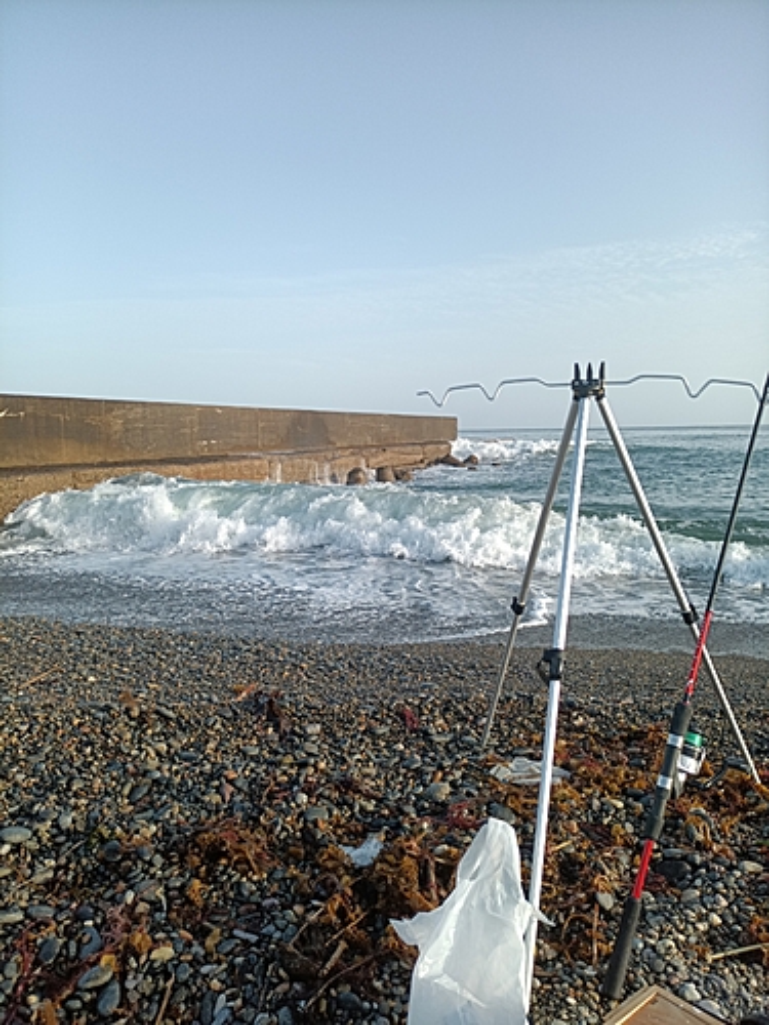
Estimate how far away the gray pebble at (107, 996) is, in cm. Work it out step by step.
Edges: (119, 982), (99, 1015)
Actual span ≈ 9.9 cm
Apparent span = √((119 - 99)² + (1015 - 982)²) = 39 px
Focal length ≈ 760 px
Distance from the camera = focal length × actual span / apparent span = 760 × 9.9 / 39 = 192.9 cm
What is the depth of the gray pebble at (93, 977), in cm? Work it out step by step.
Edges: (78, 988), (111, 967)
Actual span ≈ 10.5 cm
Apparent span = √((111 - 78)² + (988 - 967)²) = 39 px
Distance from the camera = focal length × actual span / apparent span = 760 × 10.5 / 39 = 204.6 cm
